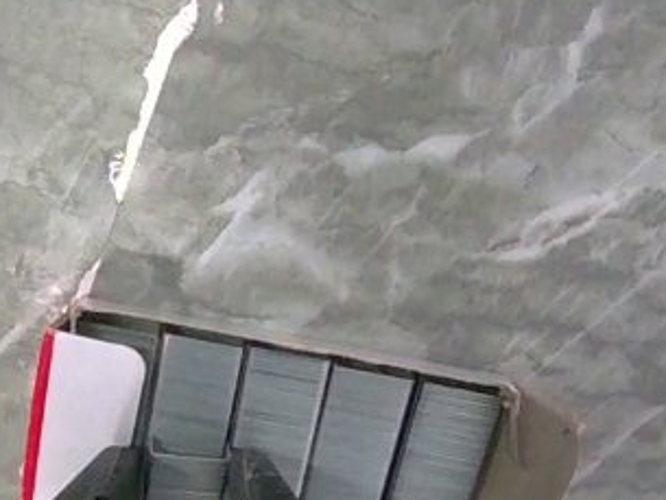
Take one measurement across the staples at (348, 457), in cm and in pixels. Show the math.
True size: about 1.3 cm
Endpoints: (312, 448), (388, 468)
Size in pixels = sqrt((388 - 312)^2 + (468 - 448)^2) = 79 px
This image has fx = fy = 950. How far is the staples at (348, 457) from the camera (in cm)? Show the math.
Distance from the camera = focal length * true size / size in pixels = 950 * 1.3 / 79 = 15.6 cm
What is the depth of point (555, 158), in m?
0.14
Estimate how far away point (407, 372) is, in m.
0.15
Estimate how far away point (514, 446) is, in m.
0.15
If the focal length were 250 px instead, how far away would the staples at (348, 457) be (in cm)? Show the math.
Distance from the camera = focal length * true size / size in pixels = 250 * 1.3 / 79 = 4.1 cm
